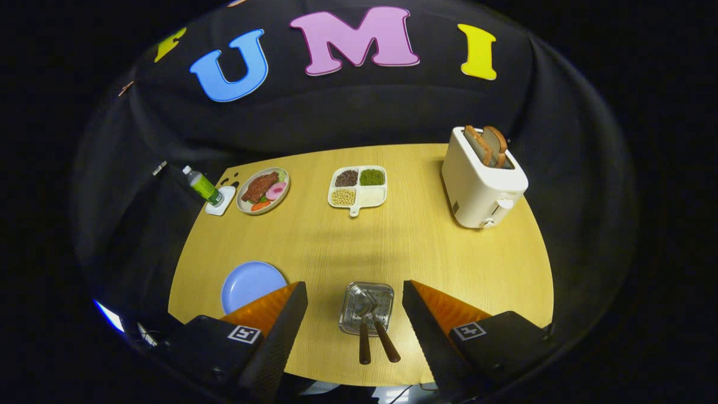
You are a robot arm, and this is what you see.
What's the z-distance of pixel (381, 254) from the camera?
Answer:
39.1 cm
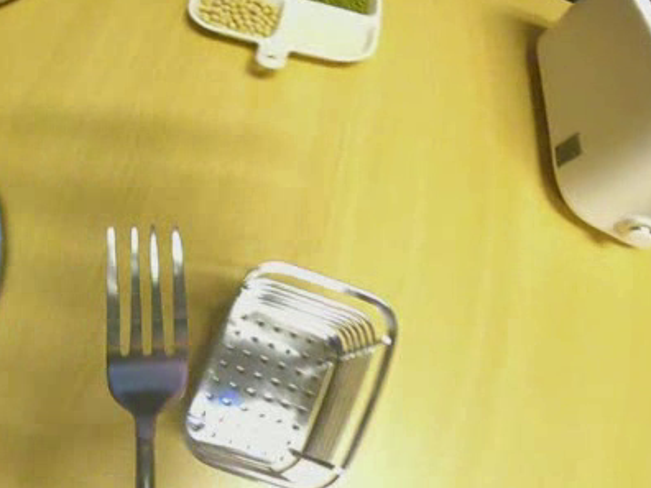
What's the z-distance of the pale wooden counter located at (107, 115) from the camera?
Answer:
35.7 cm
